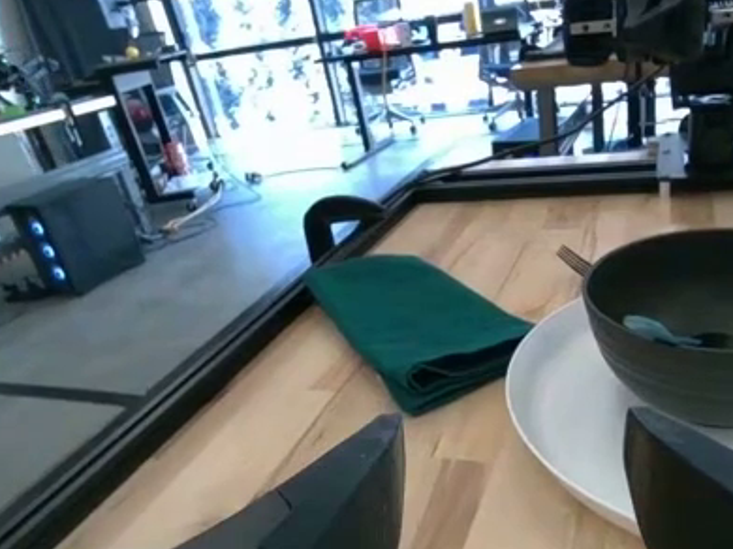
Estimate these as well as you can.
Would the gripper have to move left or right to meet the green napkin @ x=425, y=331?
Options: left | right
left
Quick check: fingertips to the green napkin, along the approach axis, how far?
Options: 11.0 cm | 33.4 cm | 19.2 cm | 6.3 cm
33.4 cm
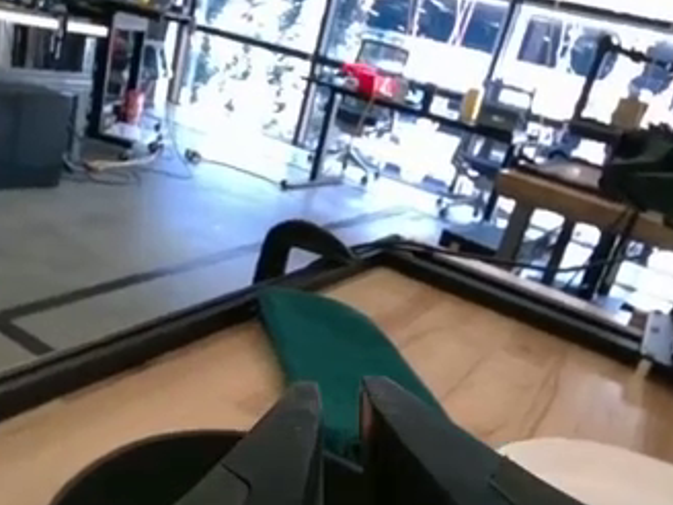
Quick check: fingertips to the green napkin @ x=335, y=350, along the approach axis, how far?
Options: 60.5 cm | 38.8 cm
38.8 cm
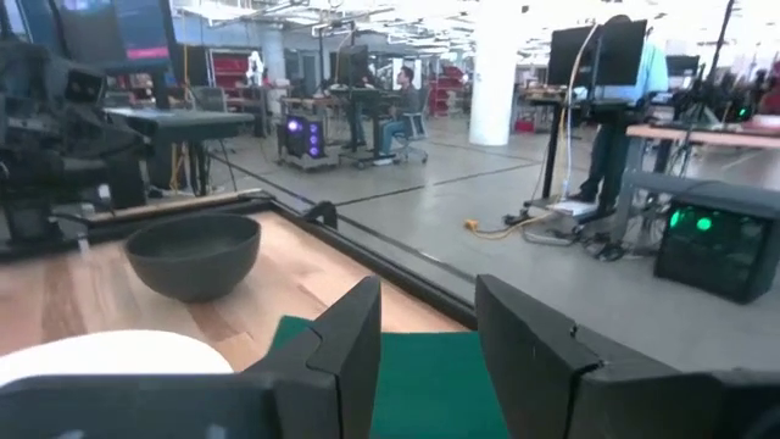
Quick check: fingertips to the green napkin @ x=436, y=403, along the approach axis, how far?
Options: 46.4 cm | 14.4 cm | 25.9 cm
14.4 cm
